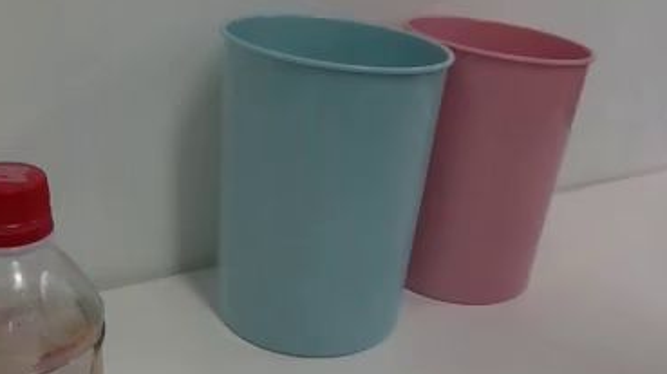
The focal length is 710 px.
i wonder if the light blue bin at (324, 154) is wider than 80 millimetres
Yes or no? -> Yes
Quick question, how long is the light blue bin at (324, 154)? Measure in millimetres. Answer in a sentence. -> The physical length of the light blue bin at (324, 154) comes to roughly 267 millimetres.
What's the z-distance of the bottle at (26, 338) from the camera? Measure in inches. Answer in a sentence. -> The bottle at (26, 338) is at a depth of 10.6 inches.
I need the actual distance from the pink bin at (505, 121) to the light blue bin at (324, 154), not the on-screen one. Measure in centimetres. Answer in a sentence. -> The estimated distance from the light blue bin at (324, 154) to the pink bin at (505, 121) is 17.0 centimetres.
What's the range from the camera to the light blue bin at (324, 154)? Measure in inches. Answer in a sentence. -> Looking through the camera, the light blue bin at (324, 154) is about 18.2 inches away.
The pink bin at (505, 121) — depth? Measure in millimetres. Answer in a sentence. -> In this image, the depth of the pink bin at (505, 121) is roughly 561 millimetres.
